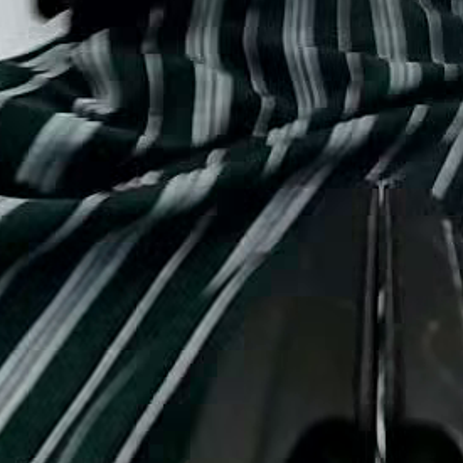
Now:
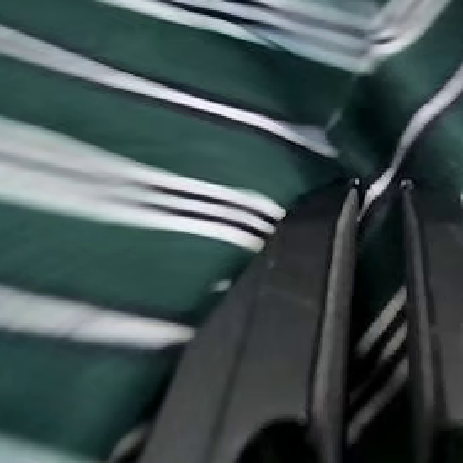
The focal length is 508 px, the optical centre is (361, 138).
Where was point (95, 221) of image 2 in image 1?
out of view
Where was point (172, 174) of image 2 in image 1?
out of view
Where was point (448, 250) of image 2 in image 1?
on the gripper
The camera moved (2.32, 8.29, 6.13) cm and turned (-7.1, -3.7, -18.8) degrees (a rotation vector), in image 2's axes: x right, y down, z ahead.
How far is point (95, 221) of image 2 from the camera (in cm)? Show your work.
Match in image 1: out of view, so can't triangulate
Depth by eye ≈ 8.1 cm
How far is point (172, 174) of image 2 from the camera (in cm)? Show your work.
Match in image 1: out of view, so can't triangulate
Depth by eye ≈ 8.7 cm
